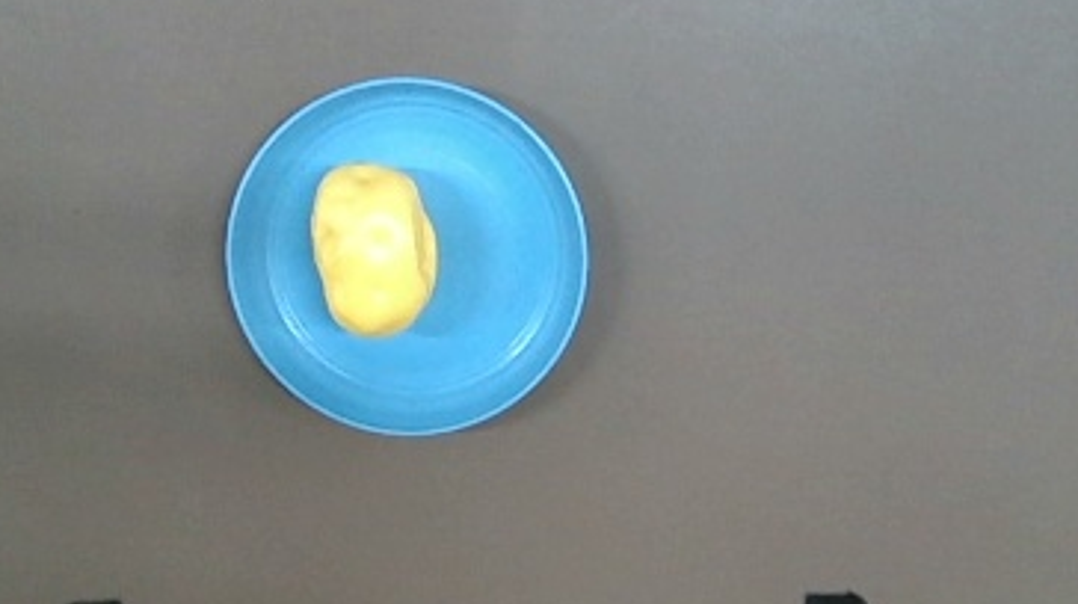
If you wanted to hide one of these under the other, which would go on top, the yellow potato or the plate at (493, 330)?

the plate

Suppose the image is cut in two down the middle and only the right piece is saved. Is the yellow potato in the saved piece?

no

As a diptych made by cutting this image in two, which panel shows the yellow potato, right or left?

left

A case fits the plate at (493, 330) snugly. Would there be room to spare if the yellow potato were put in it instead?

yes

